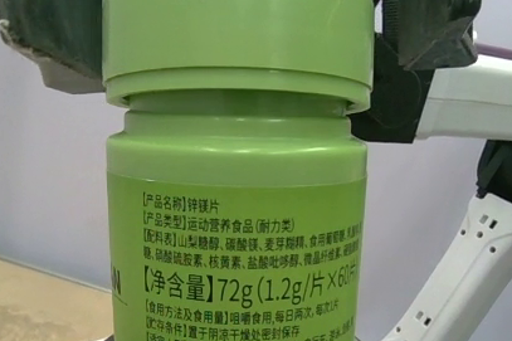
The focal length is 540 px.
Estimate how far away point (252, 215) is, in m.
0.083
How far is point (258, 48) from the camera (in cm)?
7.8
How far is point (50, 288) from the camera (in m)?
0.774
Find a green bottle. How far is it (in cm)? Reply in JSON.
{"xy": [237, 38], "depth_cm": 7.7}
